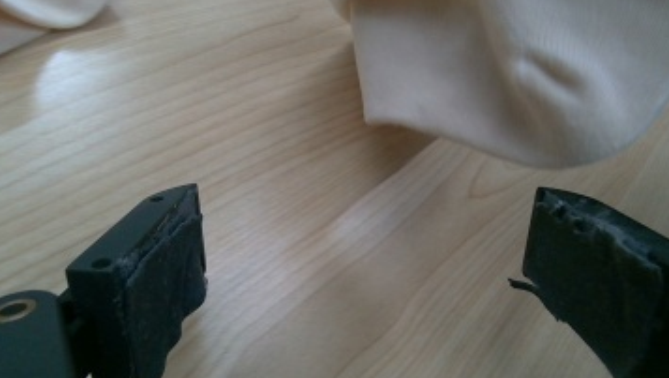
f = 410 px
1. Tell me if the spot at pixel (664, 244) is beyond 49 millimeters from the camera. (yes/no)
Yes
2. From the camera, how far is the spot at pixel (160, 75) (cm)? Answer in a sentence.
From where the picture was taken, the spot at pixel (160, 75) is about 16.2 centimeters away.
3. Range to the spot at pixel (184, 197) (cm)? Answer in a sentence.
Seen from the camera, the spot at pixel (184, 197) lies at a depth of 8.5 centimeters.
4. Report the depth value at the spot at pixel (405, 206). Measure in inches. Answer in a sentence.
From the lens, the spot at pixel (405, 206) is about 6.1 inches away.
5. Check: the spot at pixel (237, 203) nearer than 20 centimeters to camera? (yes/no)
Yes
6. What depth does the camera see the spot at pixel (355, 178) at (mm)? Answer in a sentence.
From the lens, the spot at pixel (355, 178) is about 156 millimeters away.
